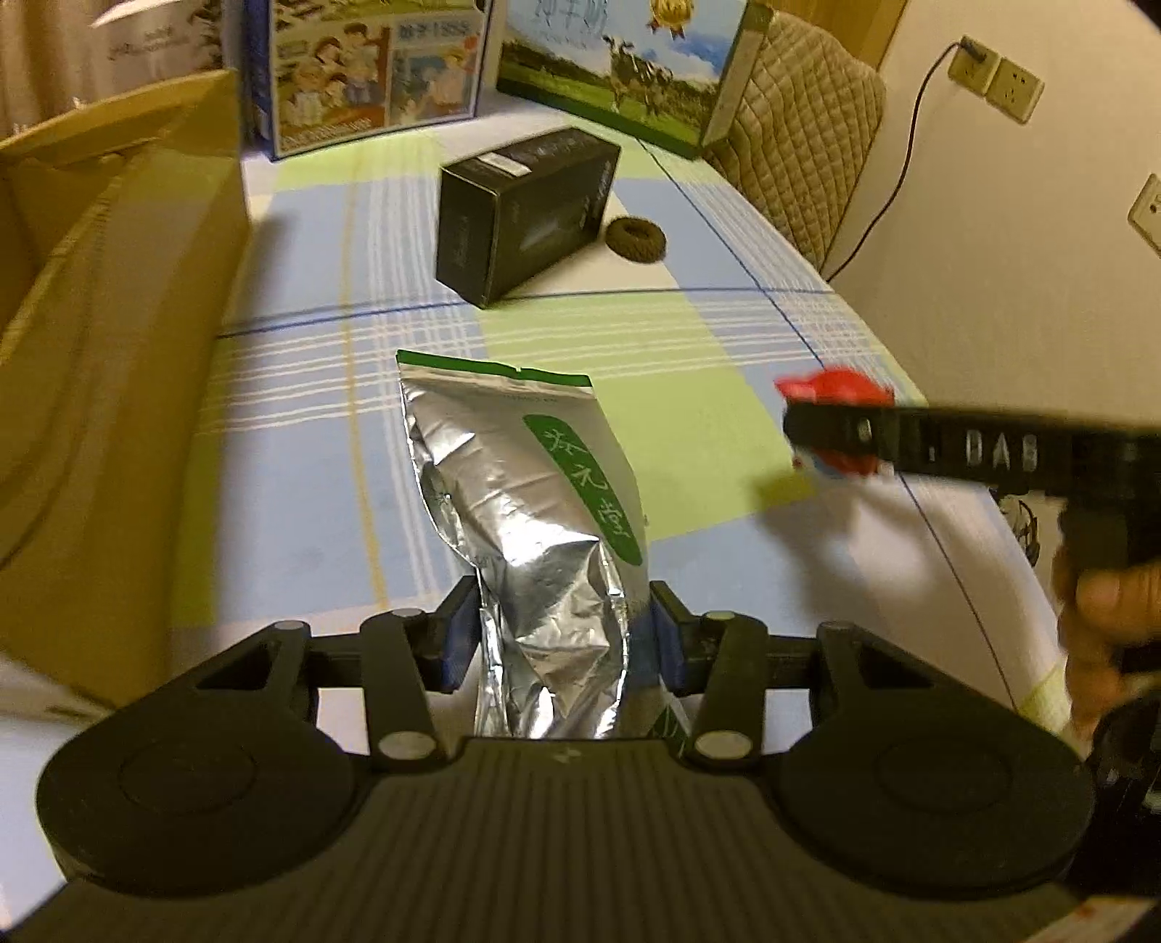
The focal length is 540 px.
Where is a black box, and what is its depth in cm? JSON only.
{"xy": [522, 204], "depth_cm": 27.2}
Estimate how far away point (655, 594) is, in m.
0.133
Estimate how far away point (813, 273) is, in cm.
42.6
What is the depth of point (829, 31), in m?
0.592
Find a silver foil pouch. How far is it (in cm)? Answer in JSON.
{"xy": [522, 469], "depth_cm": 14.7}
